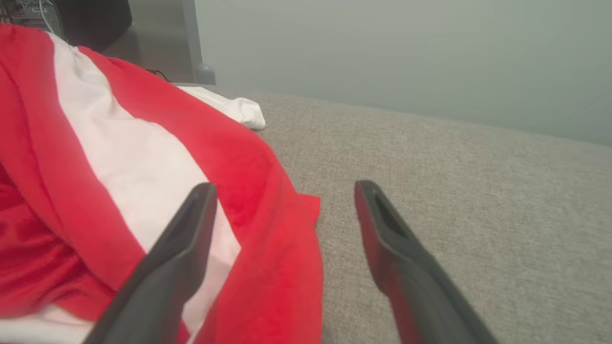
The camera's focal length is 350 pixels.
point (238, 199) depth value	146 mm.
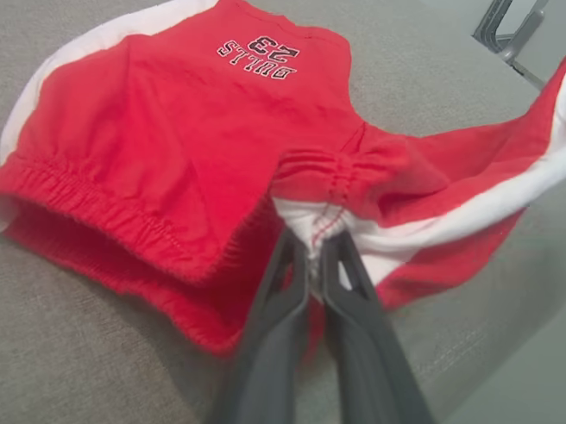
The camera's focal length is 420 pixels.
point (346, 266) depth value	92 mm.
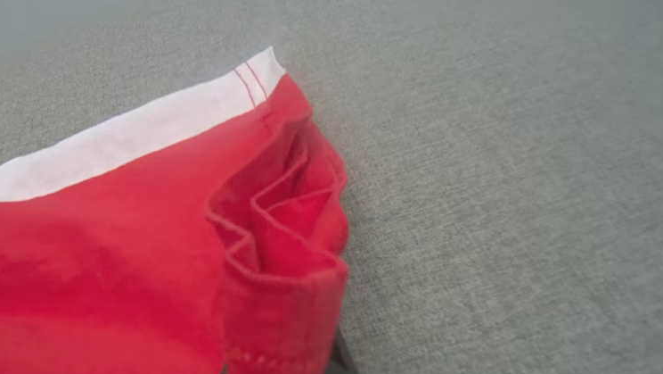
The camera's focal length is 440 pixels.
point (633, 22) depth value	187 mm.
